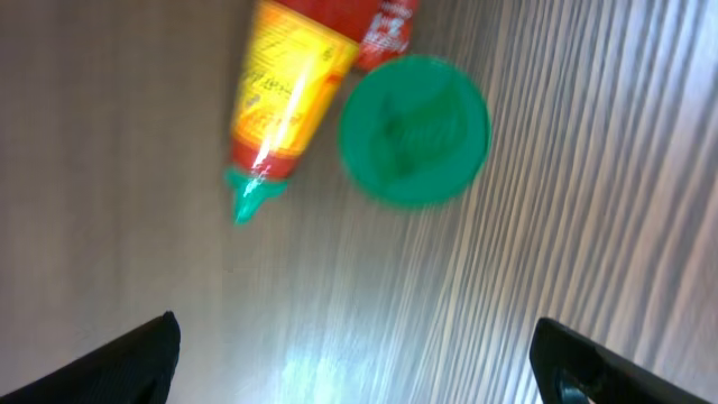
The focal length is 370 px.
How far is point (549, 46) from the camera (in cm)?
21.5
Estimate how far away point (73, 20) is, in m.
0.26
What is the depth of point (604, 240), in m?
0.23
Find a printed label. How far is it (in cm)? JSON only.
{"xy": [300, 56], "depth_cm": 18.6}
